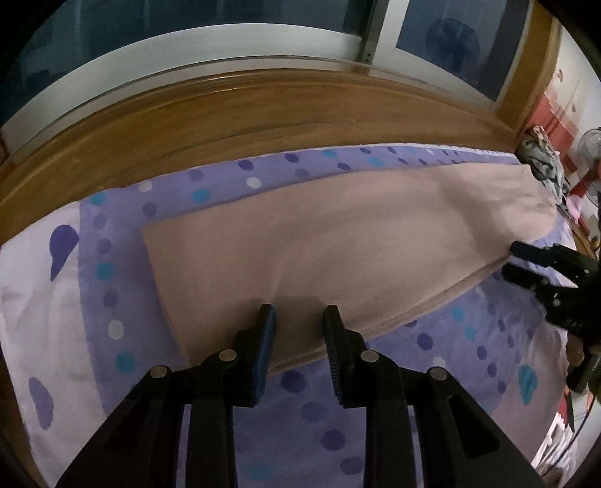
Q: Which has more distance from the camera: the spot at pixel (420,379) or the spot at pixel (476,215)? Answer in a sentence.
A: Between the spot at pixel (476,215) and the spot at pixel (420,379), the object deeper in the scene is the spot at pixel (476,215).
Q: The spot at pixel (357,170) and the spot at pixel (494,197): which of them is farther from the lens? Answer in a sentence.
A: Out of the spot at pixel (357,170) and the spot at pixel (494,197), the one further from the camera is the spot at pixel (494,197).
Q: Depth reading at the spot at pixel (457,140), in mm? Answer in a sentence.
A: The estimated depth of the spot at pixel (457,140) from the camera is 327mm.
Q: If I'm looking through this camera, how far away is the spot at pixel (281,97), in mm? Answer in a sentence.
A: The picture puts the spot at pixel (281,97) at a depth of 160mm.
Q: Estimate the camera's range to the spot at pixel (152,205). Give it in mm. Answer in a sentence.
A: Looking through the camera, the spot at pixel (152,205) is about 146mm away.
Q: What's the length of the vector from the spot at pixel (457,140) to the spot at pixel (281,97), in mm? Answer in a sentence.
A: Going straight from the spot at pixel (457,140) to the spot at pixel (281,97) covers 365mm.
